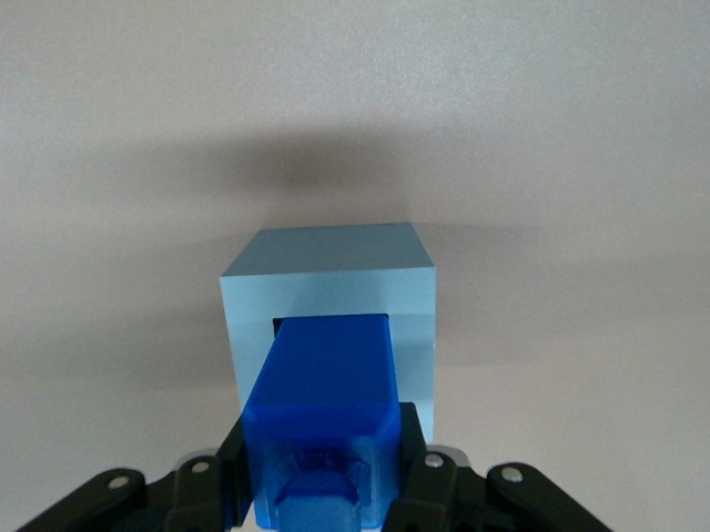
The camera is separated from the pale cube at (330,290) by 18 centimetres.
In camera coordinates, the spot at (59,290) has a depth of 26 centimetres.
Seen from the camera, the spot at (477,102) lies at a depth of 23 centimetres.
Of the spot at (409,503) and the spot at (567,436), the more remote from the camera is the spot at (567,436).
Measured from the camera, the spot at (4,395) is 29 centimetres away.
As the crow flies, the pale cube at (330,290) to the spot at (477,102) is 14 centimetres.
